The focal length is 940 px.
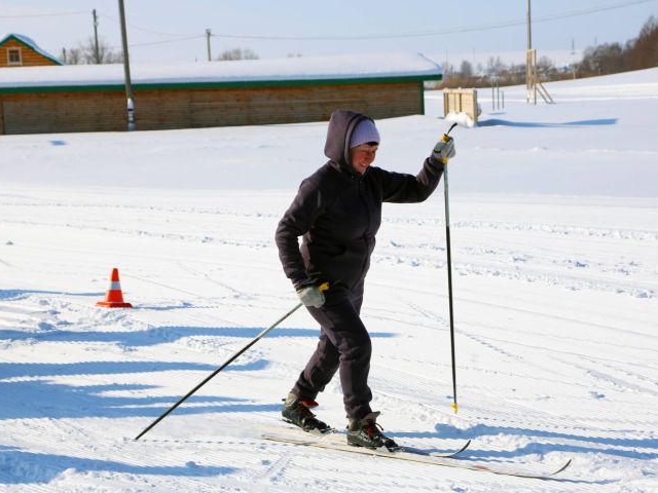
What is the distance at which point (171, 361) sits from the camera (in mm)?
6600

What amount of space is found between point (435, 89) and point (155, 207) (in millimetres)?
62922

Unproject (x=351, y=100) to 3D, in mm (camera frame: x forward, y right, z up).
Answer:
(35210, 830, 5497)

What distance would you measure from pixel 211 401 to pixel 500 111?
33393 millimetres

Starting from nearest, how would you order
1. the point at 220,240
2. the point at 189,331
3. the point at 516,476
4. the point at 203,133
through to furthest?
the point at 516,476 < the point at 189,331 < the point at 220,240 < the point at 203,133

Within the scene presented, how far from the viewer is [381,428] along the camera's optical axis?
4825 millimetres

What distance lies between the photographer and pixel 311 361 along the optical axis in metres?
5.21

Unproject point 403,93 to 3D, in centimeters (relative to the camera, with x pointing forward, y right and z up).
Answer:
(3502, 278, 570)

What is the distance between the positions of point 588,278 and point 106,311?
4582 mm

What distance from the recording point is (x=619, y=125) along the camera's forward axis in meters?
27.4

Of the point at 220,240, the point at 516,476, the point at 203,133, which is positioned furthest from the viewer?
the point at 203,133

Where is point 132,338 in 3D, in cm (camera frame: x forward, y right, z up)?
(724, -151, -71)

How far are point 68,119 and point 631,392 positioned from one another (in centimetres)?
3097

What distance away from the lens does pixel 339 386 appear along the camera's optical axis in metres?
5.91

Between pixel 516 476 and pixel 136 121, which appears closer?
pixel 516 476

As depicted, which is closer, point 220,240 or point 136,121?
point 220,240

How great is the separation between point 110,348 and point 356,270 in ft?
9.24

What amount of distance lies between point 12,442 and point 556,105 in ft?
116

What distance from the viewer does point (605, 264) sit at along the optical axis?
32.1 feet

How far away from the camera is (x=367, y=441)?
15.5ft

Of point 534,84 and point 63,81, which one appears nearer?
point 63,81

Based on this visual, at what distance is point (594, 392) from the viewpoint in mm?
5718

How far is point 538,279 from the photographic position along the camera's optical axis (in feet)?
30.1
